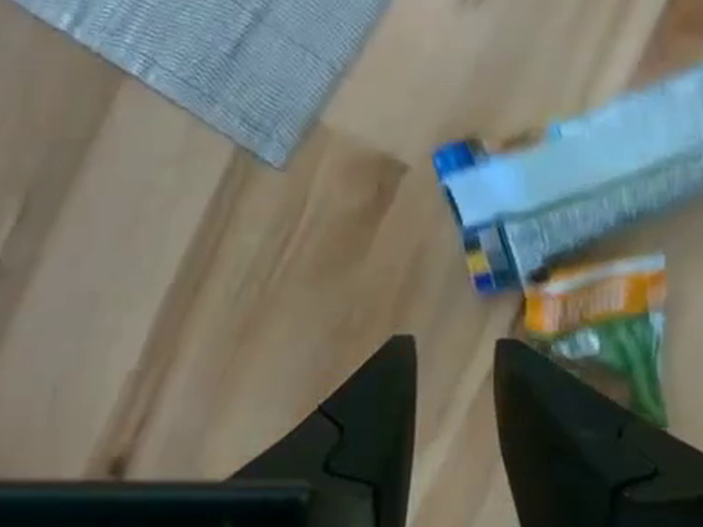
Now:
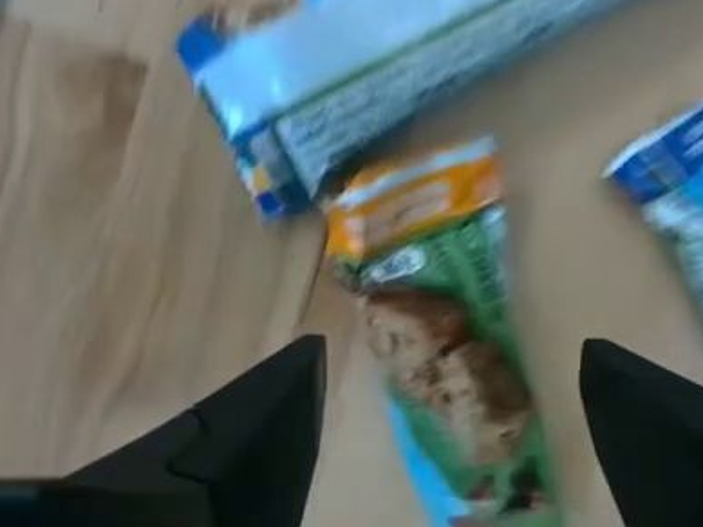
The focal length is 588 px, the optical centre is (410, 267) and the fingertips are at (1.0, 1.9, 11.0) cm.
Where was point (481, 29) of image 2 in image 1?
[675, 175]
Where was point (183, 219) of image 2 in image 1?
[413, 284]
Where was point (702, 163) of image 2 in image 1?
out of view
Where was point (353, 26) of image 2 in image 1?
[580, 161]
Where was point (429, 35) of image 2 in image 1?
[636, 174]
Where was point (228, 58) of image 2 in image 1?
[476, 171]
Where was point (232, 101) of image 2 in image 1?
[468, 202]
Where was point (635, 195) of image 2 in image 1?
out of view
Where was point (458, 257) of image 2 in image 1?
[630, 347]
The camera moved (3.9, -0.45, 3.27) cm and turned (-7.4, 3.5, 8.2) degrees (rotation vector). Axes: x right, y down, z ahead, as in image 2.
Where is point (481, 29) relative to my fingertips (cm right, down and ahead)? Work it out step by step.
In image 1: (675, 175)
Lens distortion: small
Corrected for the turn = (675, 175) rotated by (7.4, -3.5, -8.2) degrees = (620, 64)
Shift in x = 620 - 481 = 139 px
Pixels from centre = 620 - 410 = 210 px
Depth = (focal length × move right - pixels from centre × move ahead) / shift = (588 × 3.9 - 210 × 3.27) / 139 = (2293.2 - 686.7) / 139 = 1606.5 / 139 = 11.6 cm
Right of the camera = (x - centre x) × depth / focal length = (481 - 410) × 11.6 / 588 = 1.4 cm
Down from the camera = (y - centre y) × depth / focal length = (29 - 267) × 11.6 / 588 = -4.7 cm
From the fingertips = (right, down, depth) - fingertips = (1.4, -4.7, 11.6) - (1.0, 1.9, 11.0) = (0.4, -6.6, 0.6) cm
If I closed now, would that point be between the fingertips? no
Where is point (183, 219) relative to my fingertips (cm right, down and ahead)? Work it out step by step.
In image 1: (413, 284)
Lens distortion: small
Corrected for the turn = (413, 284) rotated by (7.4, -3.5, -8.2) degrees = (374, 210)
Shift in x = 374 - 183 = 191 px
Pixels from centre = 374 - 410 = -36 px
Depth = (focal length × move right - pixels from centre × move ahead) / shift = (588 × 3.9 - (-36) × 3.27) / 191 = (2293.2 - (-117.72)) / 191 = 2410.92 / 191 = 12.6 cm
Right of the camera = (x - centre x) × depth / focal length = (183 - 410) × 12.6 / 588 = -4.9 cm
Down from the camera = (y - centre y) × depth / focal length = (219 - 267) × 12.6 / 588 = -1.0 cm
From the fingertips = (right, down, depth) - fingertips = (-4.9, -1.0, 12.6) - (1.0, 1.9, 11.0) = (-5.9, -2.9, 1.6) cm
If I closed now, would that point be between the fingertips? no
